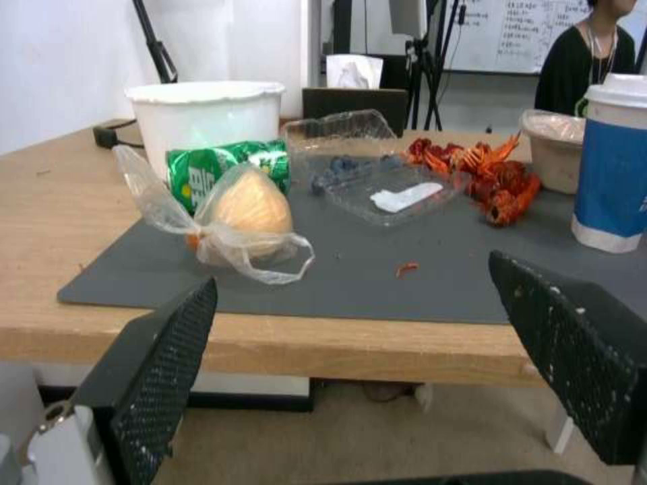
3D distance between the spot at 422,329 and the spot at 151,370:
20.4 cm.
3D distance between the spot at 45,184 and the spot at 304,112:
46.7 cm.
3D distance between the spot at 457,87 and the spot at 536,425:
202.4 cm.
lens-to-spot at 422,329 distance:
24.4 cm.
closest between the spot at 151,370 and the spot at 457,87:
The spot at 151,370.
